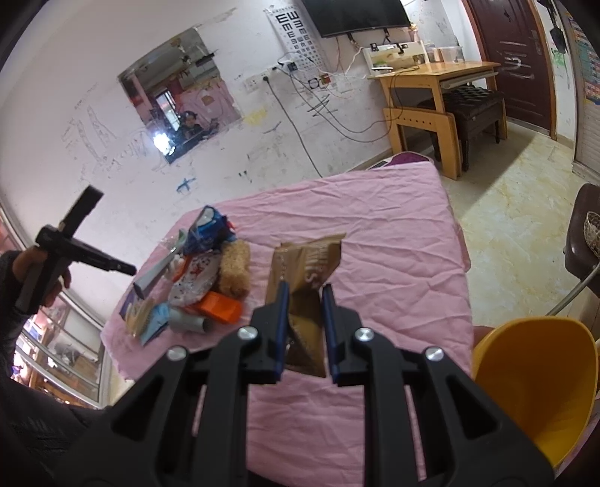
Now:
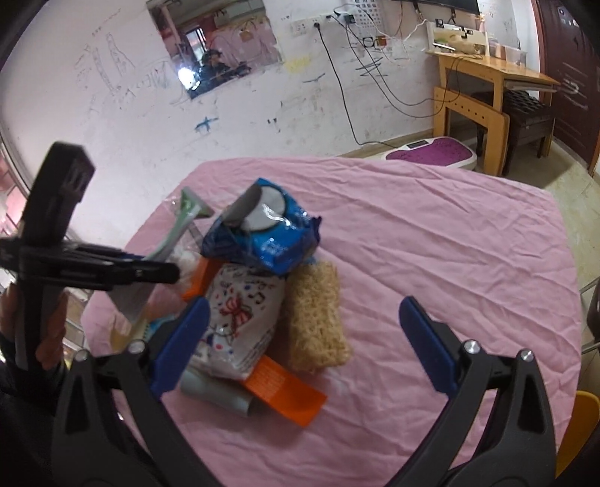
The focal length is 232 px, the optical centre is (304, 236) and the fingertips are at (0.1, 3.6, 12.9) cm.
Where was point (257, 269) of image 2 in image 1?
[208, 251]
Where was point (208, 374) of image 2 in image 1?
[183, 308]
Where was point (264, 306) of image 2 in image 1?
[209, 264]
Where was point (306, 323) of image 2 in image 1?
[225, 263]
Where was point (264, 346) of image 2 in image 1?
[210, 285]
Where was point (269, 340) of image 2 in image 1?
[213, 282]
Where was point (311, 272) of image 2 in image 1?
[230, 245]
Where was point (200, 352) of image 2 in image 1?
[179, 296]
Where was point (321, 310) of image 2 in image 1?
[233, 258]
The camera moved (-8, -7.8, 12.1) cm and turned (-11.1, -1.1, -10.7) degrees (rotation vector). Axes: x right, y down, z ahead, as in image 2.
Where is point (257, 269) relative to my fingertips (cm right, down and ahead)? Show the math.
Same point in image 1: (208, 251)
Lens distortion: small
Without the rotation = (208, 251) rotated by (11.1, 1.1, 10.7) degrees = (215, 188)
Shift in y = 188 - 269 = -81 px
Pixels from centre = 188 - 236 = -48 px
Depth = (focal length * move down - pixels from centre * move ahead) / shift = (232 * (-7.8) - (-48) * 12.1) / (-81) = (-1809.6 - (-580.8)) / (-81) = -1228.8 / (-81) = 15.2 cm
Right of the camera = (x - centre x) * depth / focal length = (257 - 304) * 15.2 / 232 = -3.1 cm
Down from the camera = (y - centre y) * depth / focal length = (269 - 236) * 15.2 / 232 = 2.2 cm
Offset = (right, down, depth) - fingertips = (-3.1, 2.2, 15.2) - (0.1, 3.6, 12.9) = (-3.2, -1.4, 2.3) cm
Between the fingers? no
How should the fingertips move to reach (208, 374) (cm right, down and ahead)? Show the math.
Same point in image 1: (183, 308)
Lens distortion: too large to triangulate
Estimated depth: about 12.1 cm
Right of the camera: about -6.2 cm
Down from the camera: about 9.0 cm
Offset = (right, down, depth) - fingertips = (-6.2, 9.0, 12.1) - (0.1, 3.6, 12.9) = (-6.3, 5.4, -0.8) cm
Between the fingers? no
